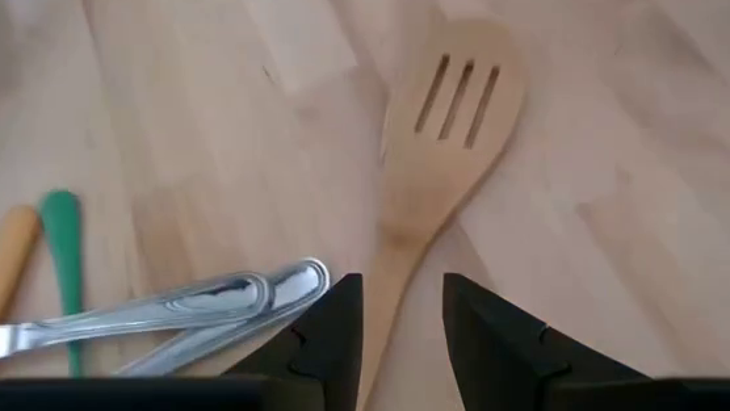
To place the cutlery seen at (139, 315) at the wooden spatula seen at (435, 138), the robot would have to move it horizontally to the right in the image.
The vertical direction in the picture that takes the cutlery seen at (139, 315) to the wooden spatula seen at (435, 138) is up.
